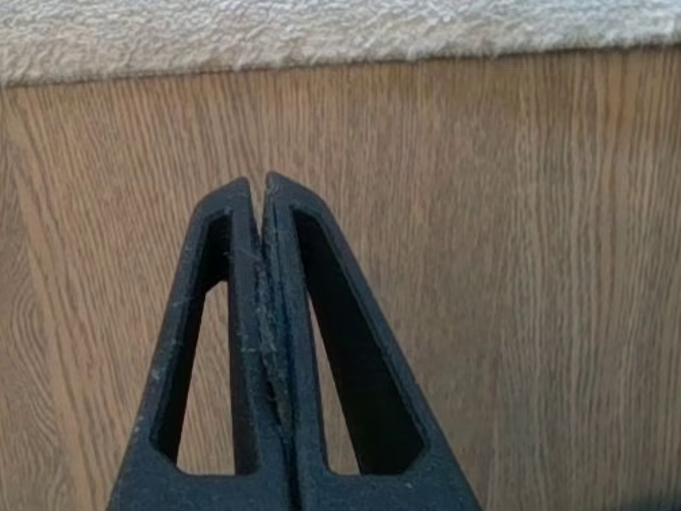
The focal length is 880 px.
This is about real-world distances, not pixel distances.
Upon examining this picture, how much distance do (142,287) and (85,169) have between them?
0.073 metres

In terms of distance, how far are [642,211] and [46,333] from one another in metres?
0.324

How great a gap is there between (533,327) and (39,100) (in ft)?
0.954

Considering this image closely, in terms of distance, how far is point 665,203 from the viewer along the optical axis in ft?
1.575

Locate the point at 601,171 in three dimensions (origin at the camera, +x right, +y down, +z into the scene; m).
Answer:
(0.128, -0.042, 0.469)

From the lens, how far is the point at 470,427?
0.529m

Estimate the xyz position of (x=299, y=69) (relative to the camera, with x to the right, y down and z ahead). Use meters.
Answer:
(-0.022, -0.090, 0.429)

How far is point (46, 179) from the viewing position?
436 millimetres

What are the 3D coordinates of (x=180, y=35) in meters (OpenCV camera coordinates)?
(-0.076, -0.103, 0.405)

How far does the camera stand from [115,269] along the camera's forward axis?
46.3 cm

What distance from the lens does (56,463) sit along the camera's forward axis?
51.3 cm

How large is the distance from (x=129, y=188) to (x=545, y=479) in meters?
0.303

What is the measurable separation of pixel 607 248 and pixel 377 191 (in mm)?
125

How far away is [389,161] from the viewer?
45.4 centimetres

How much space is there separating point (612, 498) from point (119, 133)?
0.365 m

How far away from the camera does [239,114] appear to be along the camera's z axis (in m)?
0.434

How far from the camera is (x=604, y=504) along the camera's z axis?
562mm

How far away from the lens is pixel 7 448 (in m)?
0.506
